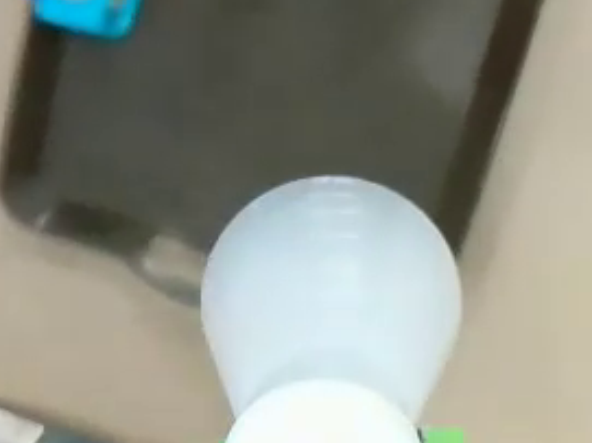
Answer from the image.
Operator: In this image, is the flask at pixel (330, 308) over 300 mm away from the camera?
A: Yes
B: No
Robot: B
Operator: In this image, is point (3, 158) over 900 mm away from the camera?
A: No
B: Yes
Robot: A
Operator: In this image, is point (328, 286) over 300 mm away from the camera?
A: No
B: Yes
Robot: A
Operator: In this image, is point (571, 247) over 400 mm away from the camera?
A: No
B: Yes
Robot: B
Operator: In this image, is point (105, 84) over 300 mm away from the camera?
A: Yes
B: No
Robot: A
